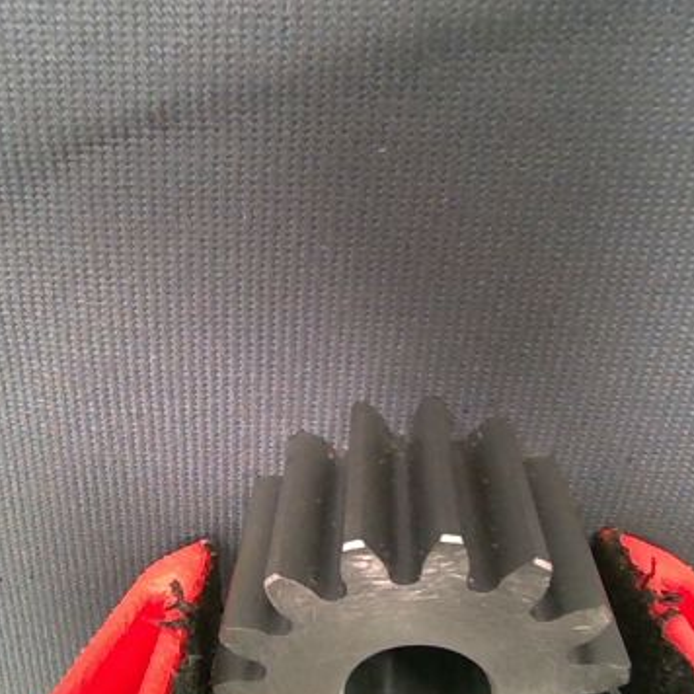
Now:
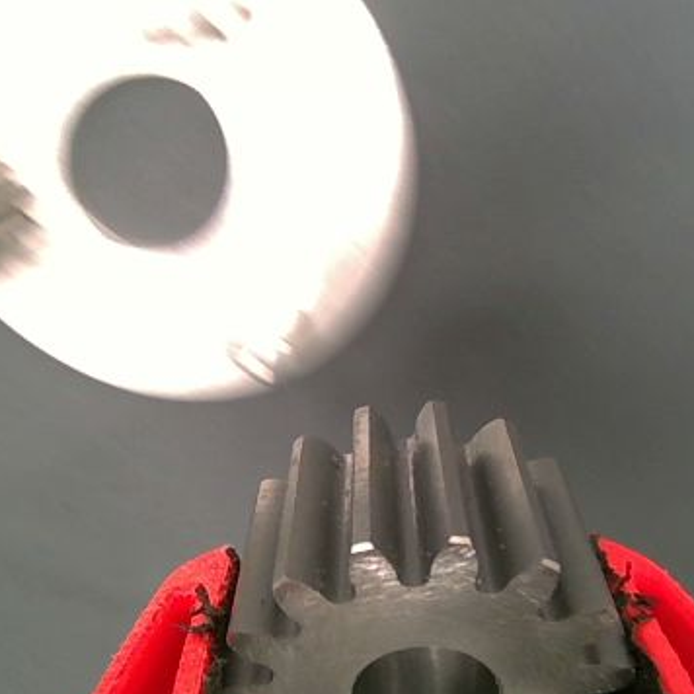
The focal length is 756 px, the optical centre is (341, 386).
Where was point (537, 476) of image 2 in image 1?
on the gripper
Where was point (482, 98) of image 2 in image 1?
out of view
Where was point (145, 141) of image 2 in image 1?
out of view
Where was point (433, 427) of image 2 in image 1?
moved
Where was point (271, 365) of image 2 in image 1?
out of view
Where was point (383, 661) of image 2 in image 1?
moved
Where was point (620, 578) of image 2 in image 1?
on the gripper
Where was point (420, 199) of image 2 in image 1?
out of view
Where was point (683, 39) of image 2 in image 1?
out of view
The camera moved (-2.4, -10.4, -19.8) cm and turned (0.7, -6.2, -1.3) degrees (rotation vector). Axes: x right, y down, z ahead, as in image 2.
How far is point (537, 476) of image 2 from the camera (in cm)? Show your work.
In image 1: it moves with the camera, so can't triangulate
Estimated depth ~ 8.9 cm
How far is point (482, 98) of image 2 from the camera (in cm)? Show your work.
In image 1: out of view, so can't triangulate
Estimated depth ~ 18.4 cm
